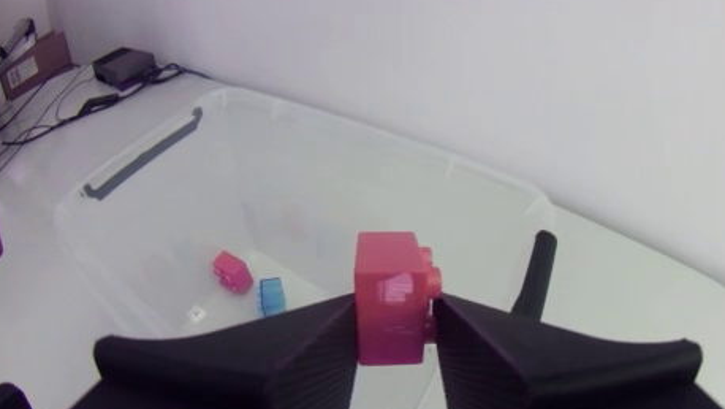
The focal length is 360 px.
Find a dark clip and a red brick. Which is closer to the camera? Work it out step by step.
Dark clip: pixel (535, 275), depth ~ 15.5 cm
Red brick: pixel (393, 301), depth ~ 9.8 cm
Depths: 9.8 < 15.5
Answer: red brick
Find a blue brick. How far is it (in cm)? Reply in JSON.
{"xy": [271, 295], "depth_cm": 29.6}
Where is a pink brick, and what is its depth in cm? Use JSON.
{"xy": [233, 270], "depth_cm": 30.9}
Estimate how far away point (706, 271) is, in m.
0.413
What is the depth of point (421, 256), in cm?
10.8
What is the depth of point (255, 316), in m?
0.312
